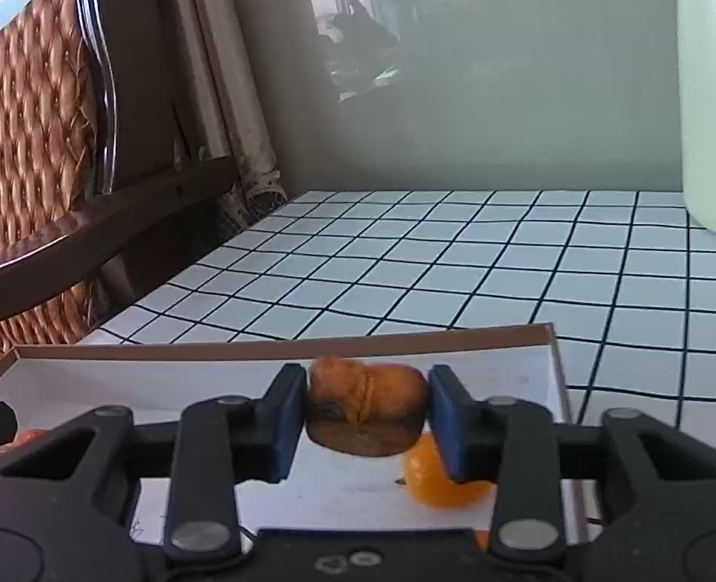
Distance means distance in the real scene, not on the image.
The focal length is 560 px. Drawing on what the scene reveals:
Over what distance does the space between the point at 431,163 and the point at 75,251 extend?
1.255 ft

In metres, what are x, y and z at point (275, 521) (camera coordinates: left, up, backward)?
(0.036, -0.101, -0.228)

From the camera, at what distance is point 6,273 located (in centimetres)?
41.7

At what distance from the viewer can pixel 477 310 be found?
35.3cm

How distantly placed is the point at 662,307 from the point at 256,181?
52.4cm

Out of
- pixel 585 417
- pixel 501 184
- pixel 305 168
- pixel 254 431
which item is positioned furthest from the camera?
pixel 305 168

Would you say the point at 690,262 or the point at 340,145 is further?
the point at 340,145

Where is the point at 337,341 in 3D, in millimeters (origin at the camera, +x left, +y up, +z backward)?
(10, -24, -266)

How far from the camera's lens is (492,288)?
14.63 inches

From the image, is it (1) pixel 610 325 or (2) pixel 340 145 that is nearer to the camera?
(1) pixel 610 325

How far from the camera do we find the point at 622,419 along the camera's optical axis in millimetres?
87

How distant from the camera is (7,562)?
48 mm

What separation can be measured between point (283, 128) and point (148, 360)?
458mm

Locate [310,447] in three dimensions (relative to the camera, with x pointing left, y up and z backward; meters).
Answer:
(0.023, -0.077, -0.264)

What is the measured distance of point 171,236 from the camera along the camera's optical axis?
616 millimetres

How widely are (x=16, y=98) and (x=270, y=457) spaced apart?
777 mm

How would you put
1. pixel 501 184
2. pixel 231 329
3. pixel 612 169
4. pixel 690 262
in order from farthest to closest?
pixel 501 184 → pixel 612 169 → pixel 231 329 → pixel 690 262

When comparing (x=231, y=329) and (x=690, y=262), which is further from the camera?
(x=231, y=329)

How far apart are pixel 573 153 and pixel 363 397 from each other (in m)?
0.464

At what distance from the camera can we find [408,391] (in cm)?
12.6

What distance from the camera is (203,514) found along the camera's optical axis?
0.207 ft

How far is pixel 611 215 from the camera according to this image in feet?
1.401

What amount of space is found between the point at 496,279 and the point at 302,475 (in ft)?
0.666
